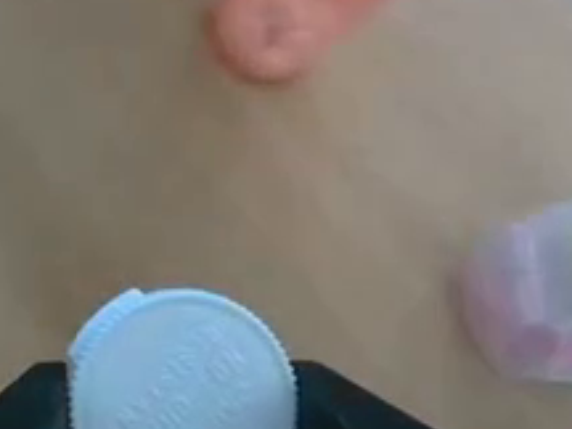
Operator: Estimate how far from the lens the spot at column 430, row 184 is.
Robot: About 176 mm.
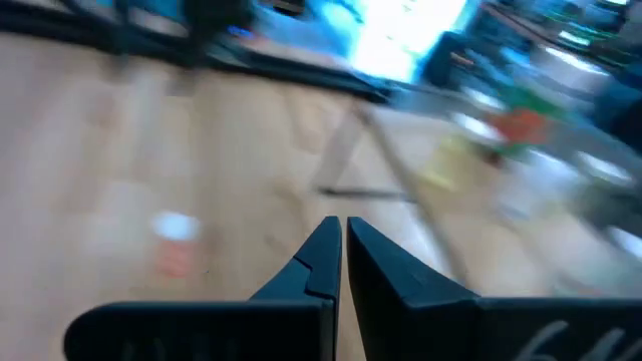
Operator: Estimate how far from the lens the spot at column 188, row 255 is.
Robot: About 317 mm.
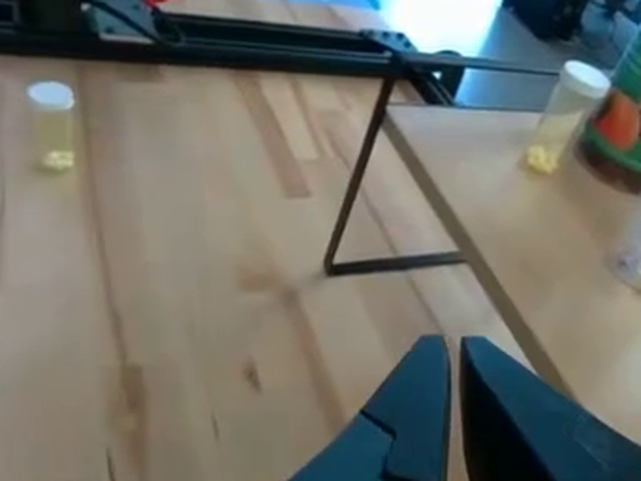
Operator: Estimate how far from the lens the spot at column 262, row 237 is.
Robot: About 469 mm.
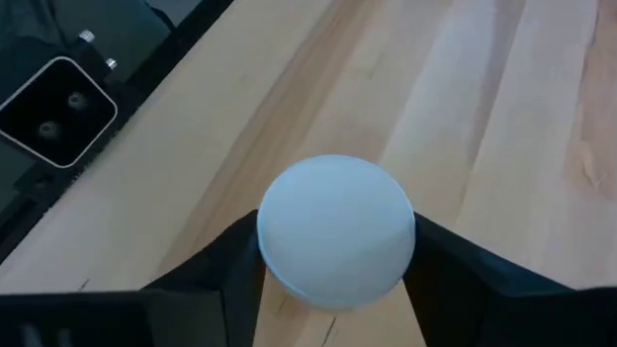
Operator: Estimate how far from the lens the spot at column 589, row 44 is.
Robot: About 201 mm.
